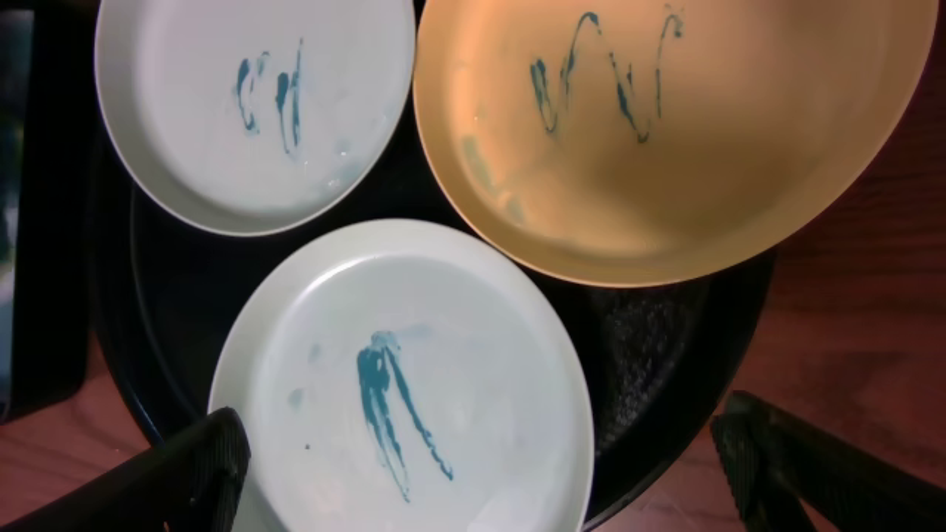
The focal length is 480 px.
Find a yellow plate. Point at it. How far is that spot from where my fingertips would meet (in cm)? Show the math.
Where the fingertips would meet: at (467, 440), depth ≈ 9.5 cm
Yellow plate: at (667, 133), depth ≈ 20.1 cm
Forward = object depth - fingertip depth = 20.1 - 9.5 = 10.6 cm
Right of the fingertips ≈ 8.4 cm
Down from the fingertips ≈ -9.0 cm
Straight-line distance = √(forward² + right² + down²) = √(10.6² + 8.4² + (-9.0)²) = 16.2 cm
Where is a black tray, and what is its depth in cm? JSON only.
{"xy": [649, 355], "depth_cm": 20.7}
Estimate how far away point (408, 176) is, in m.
0.243
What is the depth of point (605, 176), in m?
0.211
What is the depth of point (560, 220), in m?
0.217
